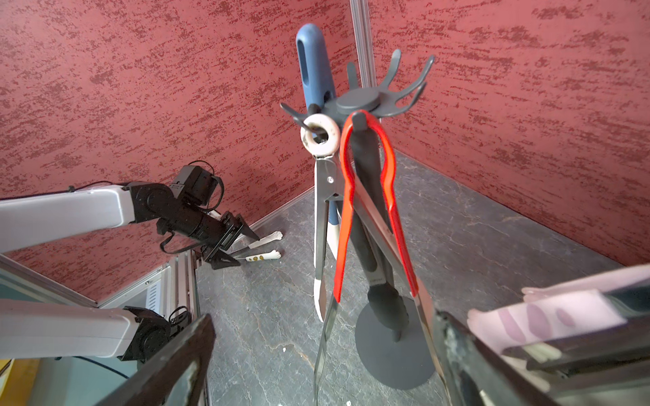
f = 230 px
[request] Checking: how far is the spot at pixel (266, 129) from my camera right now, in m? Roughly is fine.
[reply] About 0.66 m
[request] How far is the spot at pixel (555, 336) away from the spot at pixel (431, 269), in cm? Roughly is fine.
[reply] About 36 cm
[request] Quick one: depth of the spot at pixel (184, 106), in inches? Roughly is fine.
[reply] About 21 in
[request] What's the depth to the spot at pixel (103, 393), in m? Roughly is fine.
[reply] About 0.48 m
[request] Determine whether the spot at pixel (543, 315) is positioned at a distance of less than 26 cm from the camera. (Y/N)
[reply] Y
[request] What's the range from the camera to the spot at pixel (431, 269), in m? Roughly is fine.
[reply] About 0.47 m
